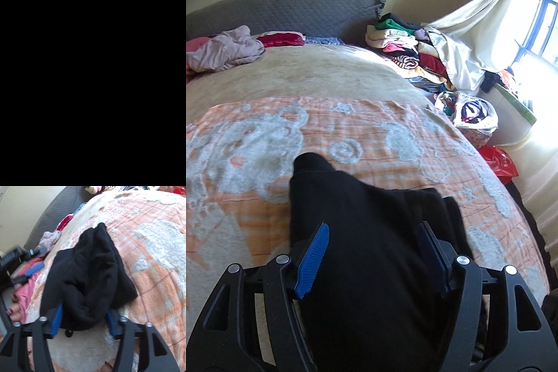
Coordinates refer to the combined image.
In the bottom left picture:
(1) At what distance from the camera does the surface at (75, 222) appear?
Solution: It's roughly 79.2 centimeters from the lens.
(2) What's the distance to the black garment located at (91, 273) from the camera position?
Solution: Approximately 13.3 centimeters.
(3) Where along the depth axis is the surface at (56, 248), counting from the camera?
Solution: Close to 80.7 centimeters.
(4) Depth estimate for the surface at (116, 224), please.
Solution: Approximately 24.8 centimeters.
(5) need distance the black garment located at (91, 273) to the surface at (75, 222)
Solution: Just about 88.8 centimeters.
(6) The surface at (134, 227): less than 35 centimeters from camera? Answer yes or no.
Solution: Yes.
